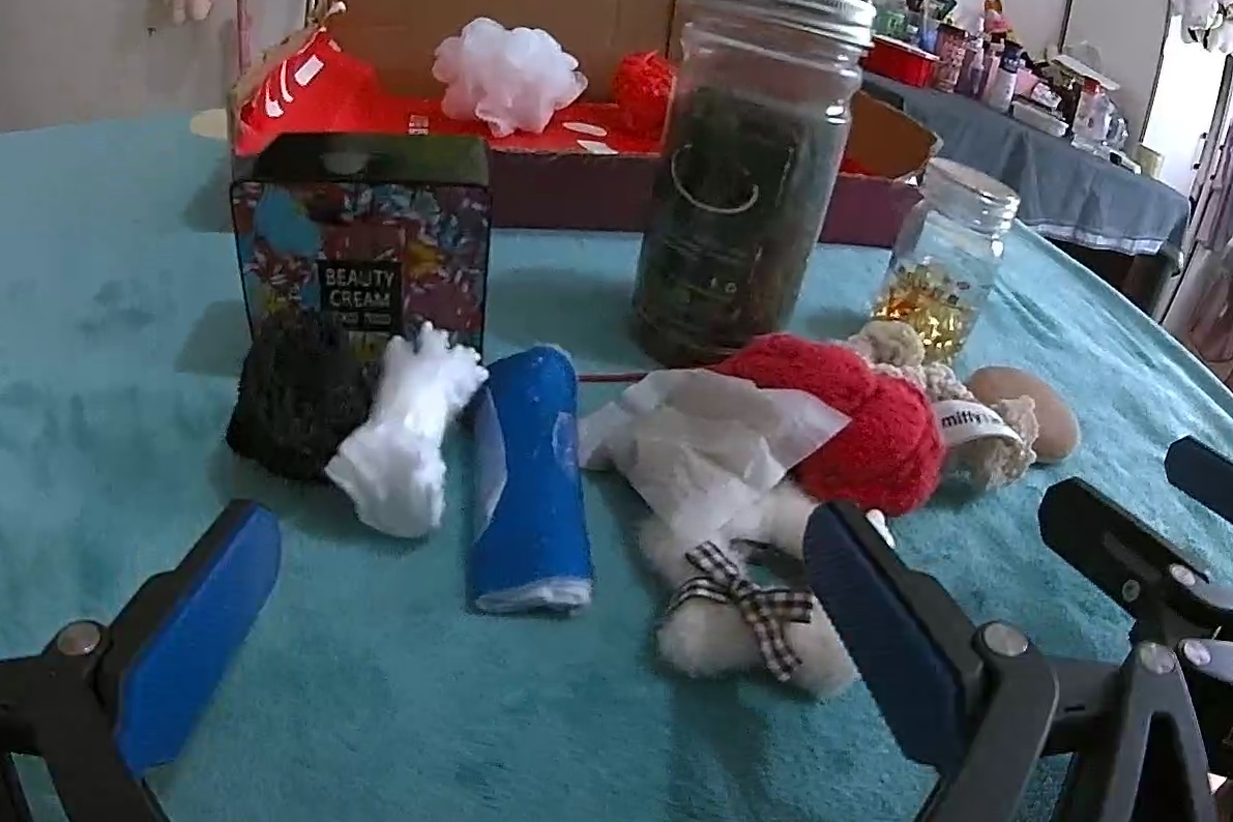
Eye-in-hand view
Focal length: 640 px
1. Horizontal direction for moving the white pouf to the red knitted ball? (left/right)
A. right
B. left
A.
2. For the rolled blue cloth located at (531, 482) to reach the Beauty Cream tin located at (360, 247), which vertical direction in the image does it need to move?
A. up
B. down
A.
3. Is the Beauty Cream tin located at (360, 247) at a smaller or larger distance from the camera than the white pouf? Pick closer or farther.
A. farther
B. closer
B.
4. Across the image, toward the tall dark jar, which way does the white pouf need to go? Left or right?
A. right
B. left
A.
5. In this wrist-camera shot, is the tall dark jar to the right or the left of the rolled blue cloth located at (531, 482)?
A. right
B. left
A.
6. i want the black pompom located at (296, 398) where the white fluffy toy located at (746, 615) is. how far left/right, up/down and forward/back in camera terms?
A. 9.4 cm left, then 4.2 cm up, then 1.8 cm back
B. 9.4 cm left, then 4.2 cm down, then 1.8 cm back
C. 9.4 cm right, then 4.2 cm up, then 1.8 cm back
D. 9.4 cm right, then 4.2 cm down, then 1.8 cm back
D.
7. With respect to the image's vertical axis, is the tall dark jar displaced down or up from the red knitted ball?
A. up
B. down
A.
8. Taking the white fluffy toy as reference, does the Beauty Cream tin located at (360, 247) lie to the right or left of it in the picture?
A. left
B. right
A.
